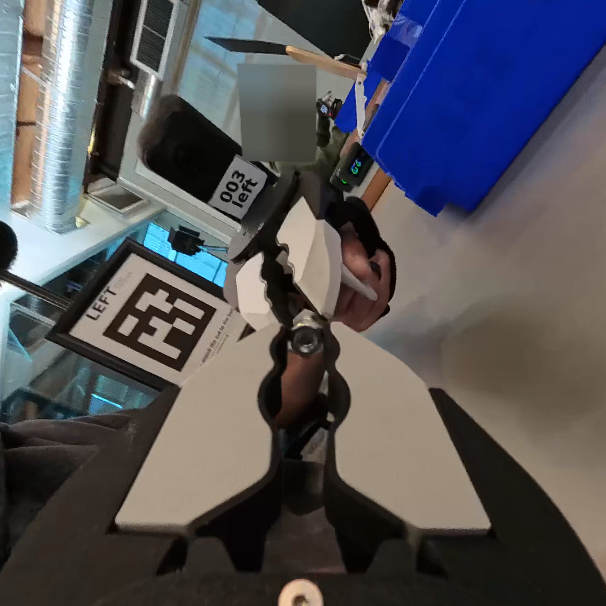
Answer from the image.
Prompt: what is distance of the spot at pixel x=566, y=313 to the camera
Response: 7.1 inches

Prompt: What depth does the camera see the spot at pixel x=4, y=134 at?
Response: 107.9 inches

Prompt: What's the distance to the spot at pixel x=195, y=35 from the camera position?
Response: 181.8 inches

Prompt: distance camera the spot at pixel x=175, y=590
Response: 1.8 inches

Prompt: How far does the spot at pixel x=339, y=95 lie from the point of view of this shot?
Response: 175.8 inches

